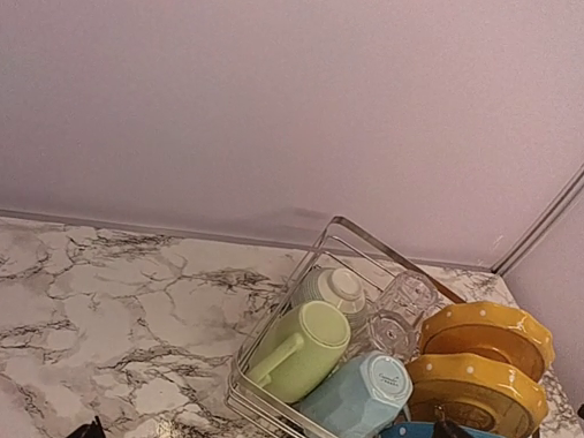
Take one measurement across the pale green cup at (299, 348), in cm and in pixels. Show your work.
True span ≈ 7.1 cm
Edge pixels: (271, 329), (331, 369)
Span in pixels = sqrt((331 - 271)^2 + (369 - 329)^2) = 72 px
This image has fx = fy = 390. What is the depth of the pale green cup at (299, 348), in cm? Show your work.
Depth = focal length * true span / span in pixels = 390 * 7.1 / 72 = 38.5 cm
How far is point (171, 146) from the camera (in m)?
0.477
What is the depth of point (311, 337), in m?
0.349
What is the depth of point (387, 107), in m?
0.494
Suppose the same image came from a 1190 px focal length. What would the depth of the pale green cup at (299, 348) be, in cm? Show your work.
Depth = focal length * true span / span in pixels = 1190 * 7.1 / 72 = 117.3 cm
